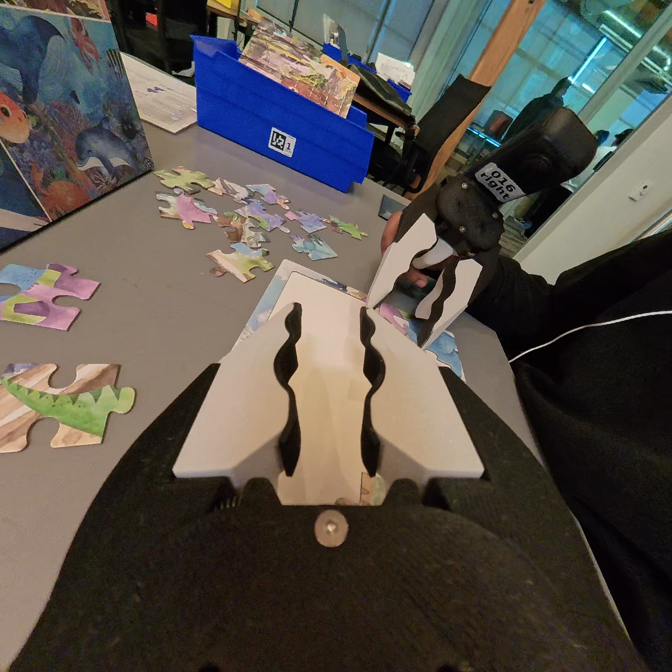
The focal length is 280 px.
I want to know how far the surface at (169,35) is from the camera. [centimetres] About 155.1 centimetres.
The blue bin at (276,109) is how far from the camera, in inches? 17.0 inches from the camera.
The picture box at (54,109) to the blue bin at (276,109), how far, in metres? Straight line: 0.315 metres.
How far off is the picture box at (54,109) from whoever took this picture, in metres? Roughly 0.203 metres from the viewpoint.
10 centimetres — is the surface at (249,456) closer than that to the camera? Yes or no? Yes.
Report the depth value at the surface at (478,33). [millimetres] Close to 4315 millimetres.
